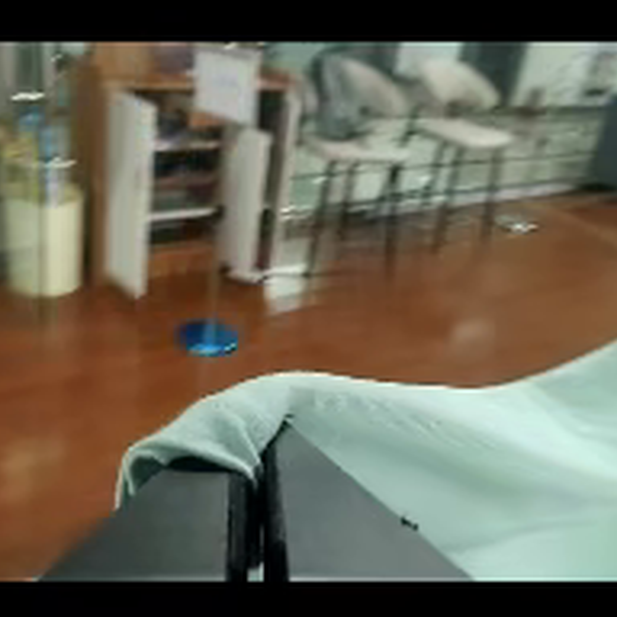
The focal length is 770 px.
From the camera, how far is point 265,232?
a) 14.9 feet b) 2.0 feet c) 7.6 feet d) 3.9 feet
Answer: a) 14.9 feet
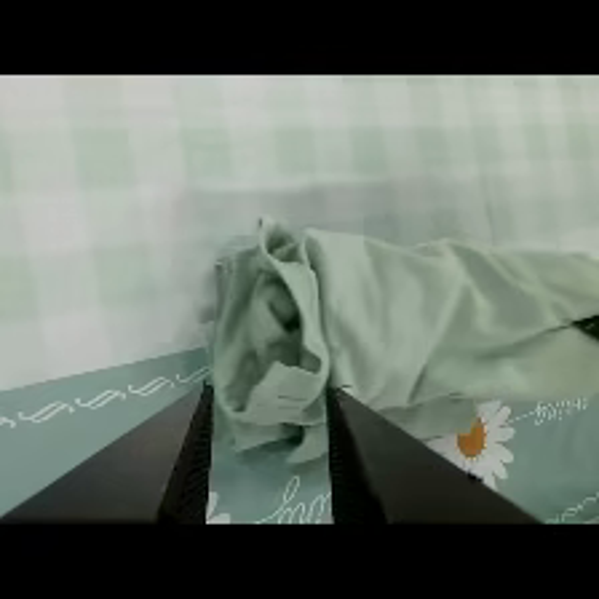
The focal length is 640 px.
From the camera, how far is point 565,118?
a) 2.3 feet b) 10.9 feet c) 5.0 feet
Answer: a) 2.3 feet
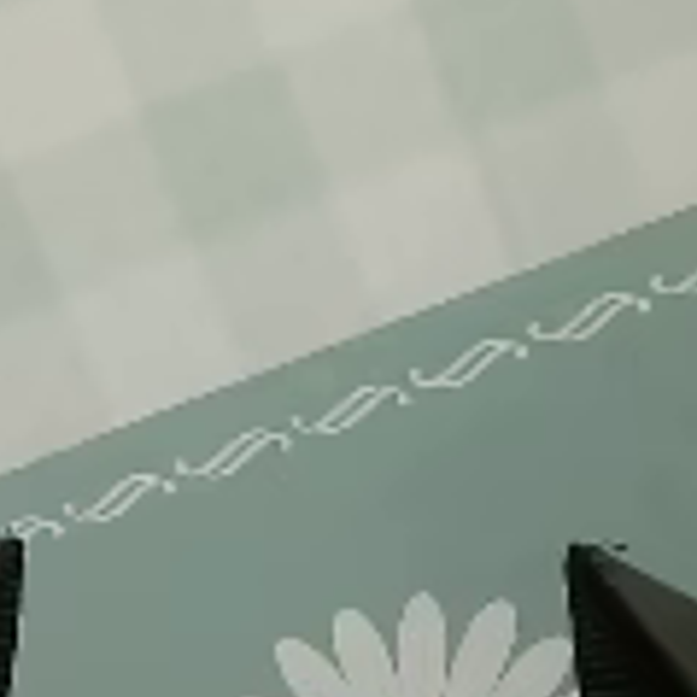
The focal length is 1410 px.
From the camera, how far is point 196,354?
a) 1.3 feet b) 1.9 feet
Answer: a) 1.3 feet
